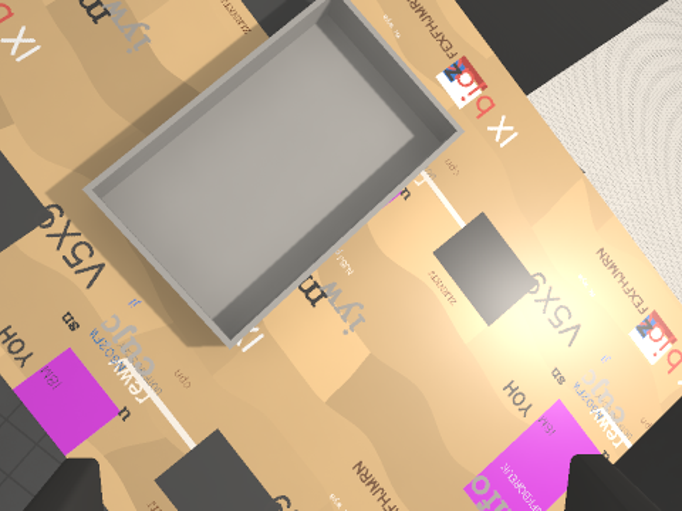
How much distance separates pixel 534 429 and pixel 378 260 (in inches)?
7.07

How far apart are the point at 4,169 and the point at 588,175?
4.266 ft

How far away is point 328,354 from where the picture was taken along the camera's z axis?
1.338 ft

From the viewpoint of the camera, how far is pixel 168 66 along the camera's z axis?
0.400 metres

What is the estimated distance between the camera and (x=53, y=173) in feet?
1.230

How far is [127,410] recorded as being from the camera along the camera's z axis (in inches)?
14.67

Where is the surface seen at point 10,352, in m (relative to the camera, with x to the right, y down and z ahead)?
(-0.223, 0.066, 0.359)

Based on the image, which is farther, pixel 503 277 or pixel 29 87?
pixel 503 277

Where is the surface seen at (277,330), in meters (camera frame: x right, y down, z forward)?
(-0.046, 0.054, 0.401)

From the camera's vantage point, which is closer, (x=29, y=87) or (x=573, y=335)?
(x=29, y=87)

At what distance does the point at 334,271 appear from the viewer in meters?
0.414

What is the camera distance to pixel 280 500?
0.391 m

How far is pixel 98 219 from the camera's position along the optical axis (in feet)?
1.244

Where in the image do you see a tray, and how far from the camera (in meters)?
(276, 165), 0.408 meters

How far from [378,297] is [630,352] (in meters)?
0.215

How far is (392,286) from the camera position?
424 millimetres

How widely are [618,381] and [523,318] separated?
95mm
